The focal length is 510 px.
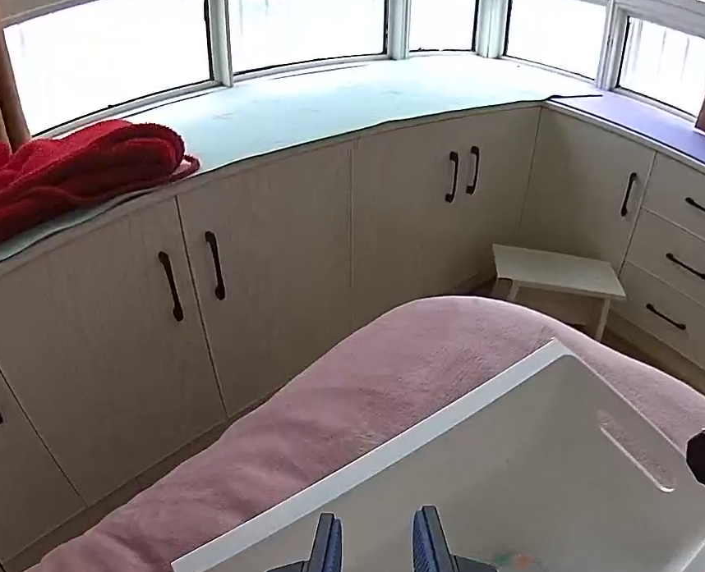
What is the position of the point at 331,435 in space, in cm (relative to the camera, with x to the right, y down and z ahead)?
(-1.8, 12.3, 40.3)

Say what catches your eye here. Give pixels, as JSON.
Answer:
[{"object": "white box", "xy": [677, 565]}, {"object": "coloured bead bracelet", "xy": [529, 569]}]

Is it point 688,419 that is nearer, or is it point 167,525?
point 167,525

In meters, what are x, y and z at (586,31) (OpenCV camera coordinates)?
(0.880, -1.060, 1.664)

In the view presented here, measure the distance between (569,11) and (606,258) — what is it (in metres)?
1.113

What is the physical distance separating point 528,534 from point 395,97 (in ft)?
3.487

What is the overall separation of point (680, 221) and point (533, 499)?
109.8 cm

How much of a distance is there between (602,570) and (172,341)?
2.466ft

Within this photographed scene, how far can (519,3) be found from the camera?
1.825 meters

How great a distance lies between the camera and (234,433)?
1.486ft

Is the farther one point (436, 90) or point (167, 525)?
point (436, 90)

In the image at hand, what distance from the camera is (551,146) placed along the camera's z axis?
4.354 feet

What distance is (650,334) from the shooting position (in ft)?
4.167

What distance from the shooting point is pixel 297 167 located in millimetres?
873

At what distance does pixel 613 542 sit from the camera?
11.74 inches

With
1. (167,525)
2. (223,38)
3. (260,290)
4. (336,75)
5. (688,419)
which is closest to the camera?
(167,525)

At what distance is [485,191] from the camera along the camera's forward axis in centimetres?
130.1

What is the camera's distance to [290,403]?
0.451 m
